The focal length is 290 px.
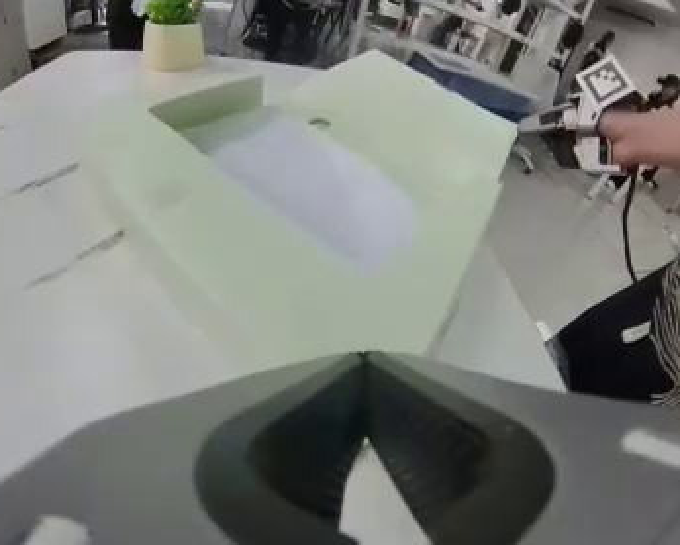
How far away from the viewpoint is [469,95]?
1397 millimetres

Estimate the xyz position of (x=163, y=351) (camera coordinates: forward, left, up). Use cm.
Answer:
(15.8, 10.0, -4.8)

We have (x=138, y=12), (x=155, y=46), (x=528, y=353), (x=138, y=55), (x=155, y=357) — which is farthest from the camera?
(x=138, y=55)

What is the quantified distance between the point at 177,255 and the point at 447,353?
0.575 feet

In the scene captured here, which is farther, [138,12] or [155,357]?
[138,12]

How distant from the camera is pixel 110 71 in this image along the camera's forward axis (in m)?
0.355

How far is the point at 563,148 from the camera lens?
0.373 m

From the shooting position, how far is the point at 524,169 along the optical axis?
2.275 meters

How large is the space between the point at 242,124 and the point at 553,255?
197.4cm

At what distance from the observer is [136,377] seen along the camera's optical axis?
5.69 inches

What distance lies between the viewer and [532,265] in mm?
1516

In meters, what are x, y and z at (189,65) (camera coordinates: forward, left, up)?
(0.405, 0.275, 0.351)

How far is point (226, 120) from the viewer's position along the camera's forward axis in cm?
30.4

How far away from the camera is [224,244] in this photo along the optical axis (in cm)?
14.7

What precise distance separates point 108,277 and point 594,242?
2733mm

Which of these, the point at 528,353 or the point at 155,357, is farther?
the point at 528,353

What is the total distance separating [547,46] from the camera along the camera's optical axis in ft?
6.478

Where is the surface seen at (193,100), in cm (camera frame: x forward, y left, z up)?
(24.9, 15.4, 16.8)

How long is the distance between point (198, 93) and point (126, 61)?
359 millimetres

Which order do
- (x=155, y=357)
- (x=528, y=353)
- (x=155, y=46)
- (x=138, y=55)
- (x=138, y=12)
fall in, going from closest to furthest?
(x=155, y=357) < (x=528, y=353) < (x=138, y=12) < (x=155, y=46) < (x=138, y=55)

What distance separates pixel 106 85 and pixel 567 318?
194.9 centimetres

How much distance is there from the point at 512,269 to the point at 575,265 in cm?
60.9

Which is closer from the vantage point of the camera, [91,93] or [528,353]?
[528,353]
